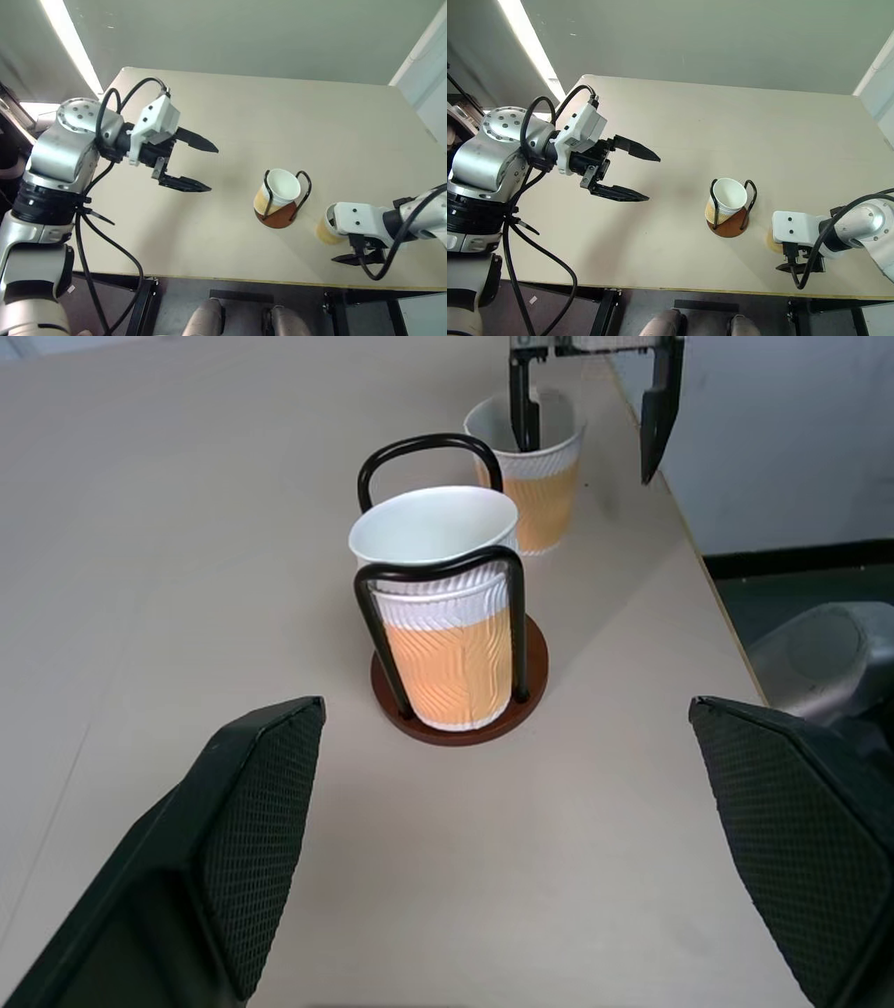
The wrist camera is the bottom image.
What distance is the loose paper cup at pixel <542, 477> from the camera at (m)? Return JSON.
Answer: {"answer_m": 0.314}
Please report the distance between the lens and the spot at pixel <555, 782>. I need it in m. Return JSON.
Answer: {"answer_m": 0.283}
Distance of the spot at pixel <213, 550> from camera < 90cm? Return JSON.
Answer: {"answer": true}
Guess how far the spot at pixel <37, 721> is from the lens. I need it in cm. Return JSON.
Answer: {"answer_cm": 34.7}
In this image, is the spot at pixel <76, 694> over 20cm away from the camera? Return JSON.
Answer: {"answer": true}
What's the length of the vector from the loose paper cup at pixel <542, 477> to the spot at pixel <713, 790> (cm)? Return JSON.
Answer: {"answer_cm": 25.4}
